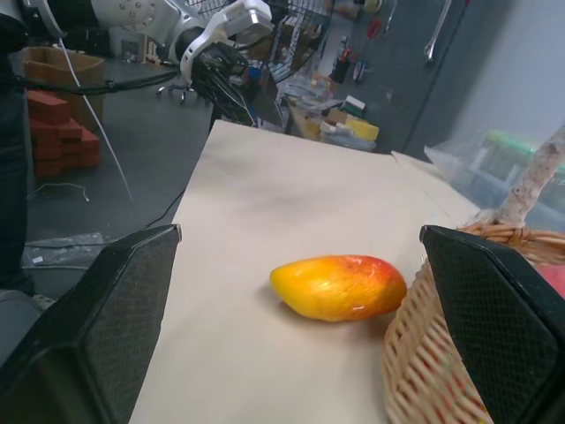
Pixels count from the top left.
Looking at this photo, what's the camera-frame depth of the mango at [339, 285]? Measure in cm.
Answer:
25.7cm.
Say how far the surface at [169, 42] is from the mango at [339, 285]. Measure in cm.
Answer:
32.8cm.
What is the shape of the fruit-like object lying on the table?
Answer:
It is an elongated oval that tapers towards one end.
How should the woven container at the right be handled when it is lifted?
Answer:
Gently, keeping it upright.
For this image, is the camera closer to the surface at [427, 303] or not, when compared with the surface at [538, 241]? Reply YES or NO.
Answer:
YES.
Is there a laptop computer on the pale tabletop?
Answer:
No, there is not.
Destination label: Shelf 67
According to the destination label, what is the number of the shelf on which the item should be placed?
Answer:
The item should be placed on shelf 67.
